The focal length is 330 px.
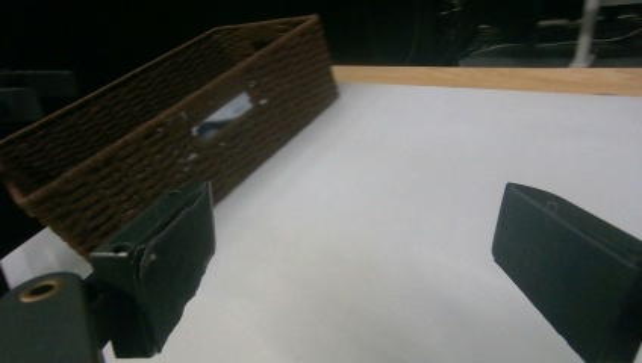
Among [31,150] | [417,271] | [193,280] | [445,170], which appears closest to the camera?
[193,280]

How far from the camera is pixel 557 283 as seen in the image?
0.240 ft

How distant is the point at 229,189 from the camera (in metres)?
0.39

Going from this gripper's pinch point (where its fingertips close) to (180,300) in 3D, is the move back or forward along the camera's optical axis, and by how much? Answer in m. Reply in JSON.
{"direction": "back", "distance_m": 0.037}

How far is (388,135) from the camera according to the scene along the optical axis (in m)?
0.39

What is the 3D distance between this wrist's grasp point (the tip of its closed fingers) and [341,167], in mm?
258

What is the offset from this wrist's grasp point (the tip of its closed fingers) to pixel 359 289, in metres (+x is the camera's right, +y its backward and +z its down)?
(0.021, -0.136, 0.073)

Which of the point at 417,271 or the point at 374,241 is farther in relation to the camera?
the point at 374,241

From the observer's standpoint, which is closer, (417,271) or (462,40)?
(417,271)

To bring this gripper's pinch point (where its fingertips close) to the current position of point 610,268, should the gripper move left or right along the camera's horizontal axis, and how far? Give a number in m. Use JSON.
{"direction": "right", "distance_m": 0.045}

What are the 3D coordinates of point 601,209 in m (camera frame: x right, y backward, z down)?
(0.206, -0.238, 0.020)

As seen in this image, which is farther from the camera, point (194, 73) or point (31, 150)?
point (194, 73)

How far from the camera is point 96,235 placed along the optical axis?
298 millimetres

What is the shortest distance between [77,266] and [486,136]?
1.551 feet

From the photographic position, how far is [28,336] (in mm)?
48

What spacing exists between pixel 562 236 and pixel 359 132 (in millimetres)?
348

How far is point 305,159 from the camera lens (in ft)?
1.31

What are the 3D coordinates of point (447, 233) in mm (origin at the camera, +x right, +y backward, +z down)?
(102, -262, 41)

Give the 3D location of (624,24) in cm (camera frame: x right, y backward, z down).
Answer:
(136.7, -147.1, -70.7)

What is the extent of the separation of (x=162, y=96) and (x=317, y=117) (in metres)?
0.28

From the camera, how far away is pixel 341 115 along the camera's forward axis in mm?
456

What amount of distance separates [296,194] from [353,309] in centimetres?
15.0

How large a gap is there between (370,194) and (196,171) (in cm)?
18.7

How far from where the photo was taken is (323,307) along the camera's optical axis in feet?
0.81

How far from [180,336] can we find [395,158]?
0.26 meters

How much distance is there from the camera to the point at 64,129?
0.46m

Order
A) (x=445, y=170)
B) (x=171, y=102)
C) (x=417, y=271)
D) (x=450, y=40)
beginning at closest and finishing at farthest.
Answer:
(x=417, y=271), (x=445, y=170), (x=171, y=102), (x=450, y=40)
